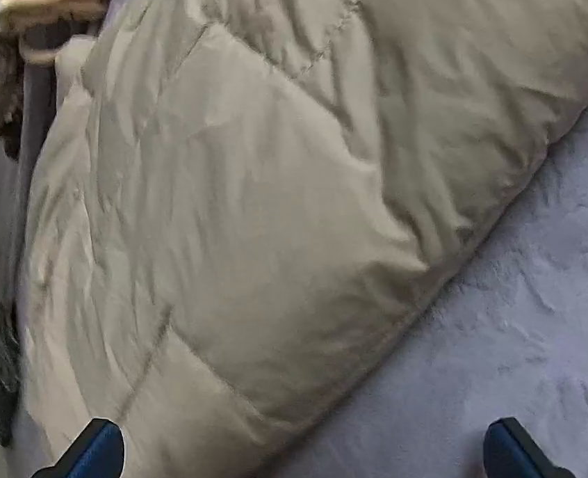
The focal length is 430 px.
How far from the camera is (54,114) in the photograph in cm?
57.9

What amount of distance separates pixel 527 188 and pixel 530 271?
29 mm

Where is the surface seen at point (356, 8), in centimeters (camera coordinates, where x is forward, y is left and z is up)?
(12.0, -1.9, 7.4)

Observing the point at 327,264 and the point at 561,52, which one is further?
the point at 327,264

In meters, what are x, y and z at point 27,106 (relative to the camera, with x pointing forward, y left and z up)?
(0.510, 0.382, 0.205)

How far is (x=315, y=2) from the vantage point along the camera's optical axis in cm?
13.0

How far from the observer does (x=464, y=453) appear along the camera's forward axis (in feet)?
0.429

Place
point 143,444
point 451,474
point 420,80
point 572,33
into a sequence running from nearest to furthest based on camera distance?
point 572,33 < point 420,80 < point 451,474 < point 143,444

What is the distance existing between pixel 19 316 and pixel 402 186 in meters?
0.861

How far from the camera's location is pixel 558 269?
120mm

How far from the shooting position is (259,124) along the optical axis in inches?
5.13

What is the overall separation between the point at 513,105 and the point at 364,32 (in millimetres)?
53

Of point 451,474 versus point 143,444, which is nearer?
point 451,474

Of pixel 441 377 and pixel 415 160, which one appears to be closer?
pixel 415 160

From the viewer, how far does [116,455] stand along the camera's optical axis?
0.101m

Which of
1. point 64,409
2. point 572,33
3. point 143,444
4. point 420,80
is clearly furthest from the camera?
point 64,409

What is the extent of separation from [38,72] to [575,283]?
0.636 m

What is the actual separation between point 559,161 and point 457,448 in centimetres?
10.8

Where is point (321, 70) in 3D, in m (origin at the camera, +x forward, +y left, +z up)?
(0.124, -0.008, 0.052)

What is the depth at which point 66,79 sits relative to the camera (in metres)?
0.258

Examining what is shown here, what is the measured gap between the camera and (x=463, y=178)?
0.096 meters

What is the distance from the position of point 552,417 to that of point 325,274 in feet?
0.293

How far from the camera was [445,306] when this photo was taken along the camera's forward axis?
0.146 metres
